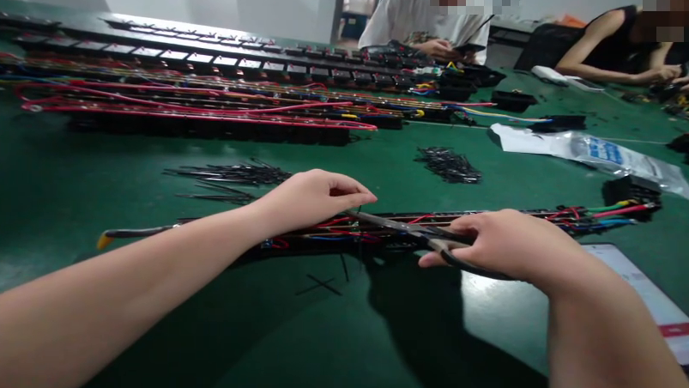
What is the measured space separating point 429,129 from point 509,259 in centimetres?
44.8

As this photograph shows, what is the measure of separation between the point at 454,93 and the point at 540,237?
67.9cm

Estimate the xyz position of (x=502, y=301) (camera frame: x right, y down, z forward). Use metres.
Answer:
(0.165, 0.150, 0.288)

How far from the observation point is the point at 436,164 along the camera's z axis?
0.472m

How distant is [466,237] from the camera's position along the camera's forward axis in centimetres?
27.1

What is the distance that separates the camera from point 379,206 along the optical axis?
363mm

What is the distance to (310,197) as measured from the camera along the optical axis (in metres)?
0.251

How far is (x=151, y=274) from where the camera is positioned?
190mm

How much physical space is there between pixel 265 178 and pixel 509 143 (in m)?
0.504

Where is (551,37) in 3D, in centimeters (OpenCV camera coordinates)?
(107.6, -108.6, 139.3)

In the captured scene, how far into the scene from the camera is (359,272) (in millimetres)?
290

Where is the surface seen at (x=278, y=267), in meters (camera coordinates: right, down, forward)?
(-0.067, 0.100, 0.285)

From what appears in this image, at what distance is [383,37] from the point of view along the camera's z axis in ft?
3.503

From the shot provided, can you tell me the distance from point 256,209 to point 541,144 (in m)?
0.622

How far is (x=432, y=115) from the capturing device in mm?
609

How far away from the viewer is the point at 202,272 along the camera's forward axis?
21.2 centimetres

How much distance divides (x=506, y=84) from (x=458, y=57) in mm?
212

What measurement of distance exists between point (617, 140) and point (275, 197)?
884 millimetres
